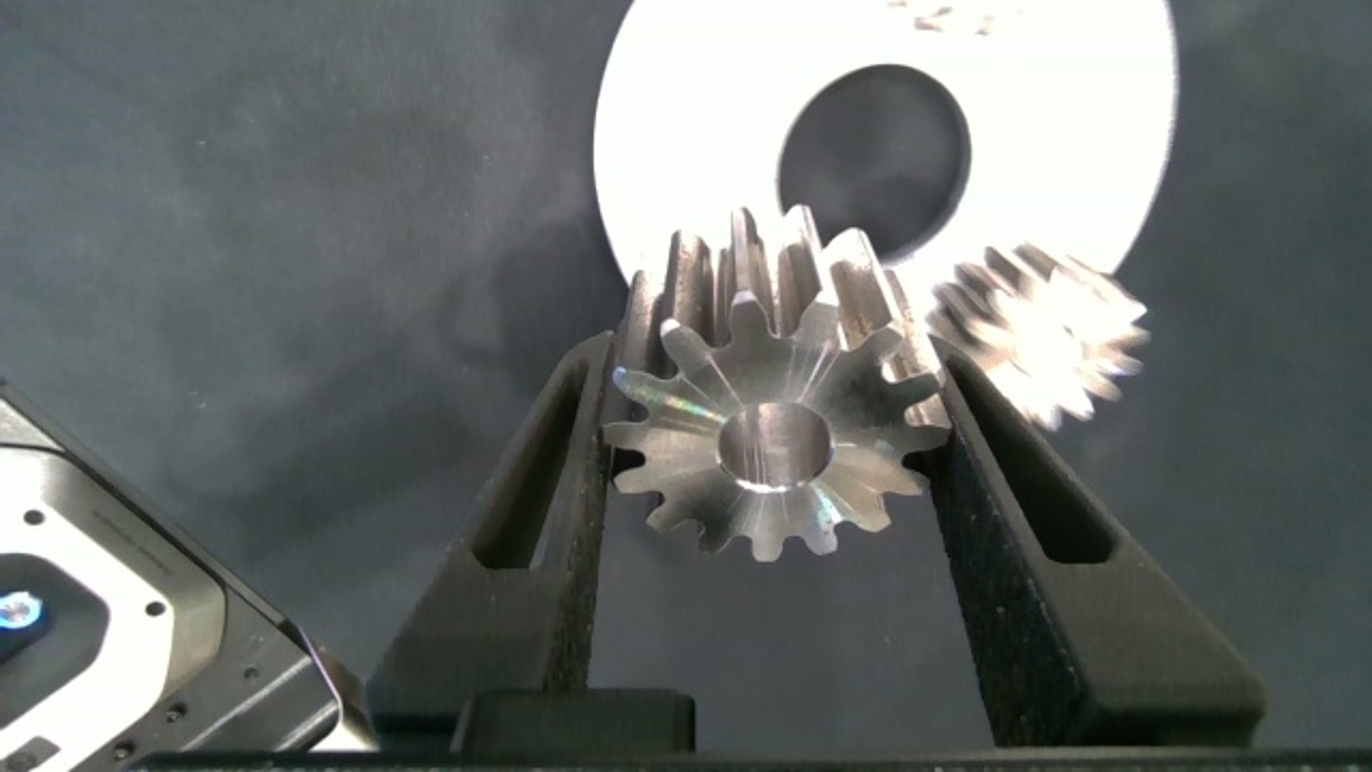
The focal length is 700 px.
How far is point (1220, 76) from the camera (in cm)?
16.6
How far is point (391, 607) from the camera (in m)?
0.251
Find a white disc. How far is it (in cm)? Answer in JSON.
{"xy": [1055, 73], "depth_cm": 16.4}
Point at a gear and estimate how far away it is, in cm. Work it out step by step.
Location: (794, 410)
Edges: (698, 523), (886, 278)
Size in pixels = √((886 − 698)² + (523 − 278)²) = 309 px
Real size ≈ 4.6 cm
Distance = focal length × real size / size in pixels = 700 × 4.6 / 309 = 10.4 cm
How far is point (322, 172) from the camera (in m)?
0.177
